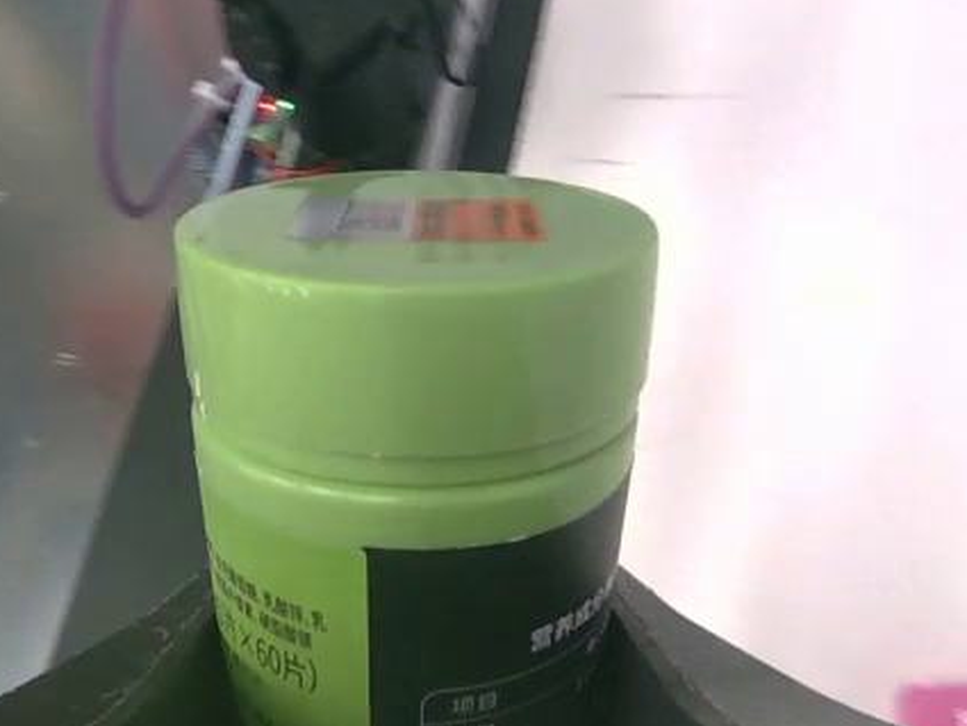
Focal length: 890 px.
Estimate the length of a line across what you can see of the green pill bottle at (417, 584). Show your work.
Real size ≈ 4.5 cm
Edge pixels: (212, 584), (613, 584)
Size in pixels = 613 - 212 = 401 px
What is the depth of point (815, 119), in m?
0.416
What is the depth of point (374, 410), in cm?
7.6
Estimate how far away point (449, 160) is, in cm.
45.9
